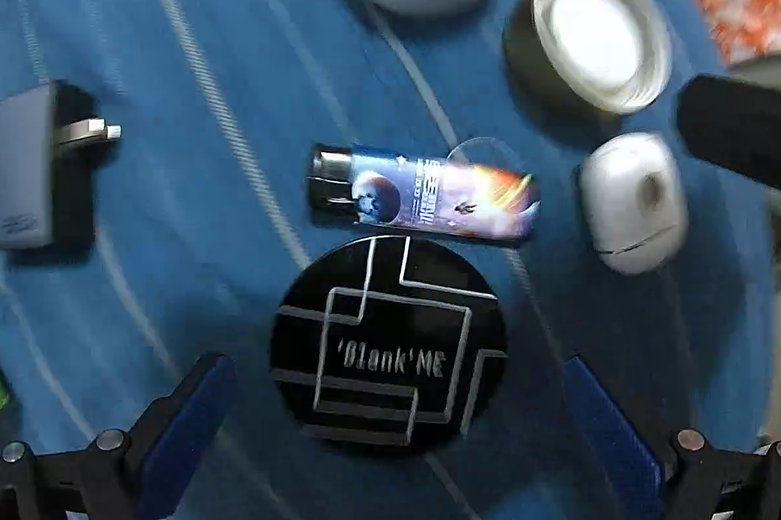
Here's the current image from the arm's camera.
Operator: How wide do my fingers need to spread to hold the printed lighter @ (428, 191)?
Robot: ~2.2 cm
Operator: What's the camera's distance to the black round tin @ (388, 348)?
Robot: ~12.3 cm
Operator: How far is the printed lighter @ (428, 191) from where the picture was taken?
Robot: ~11.6 cm
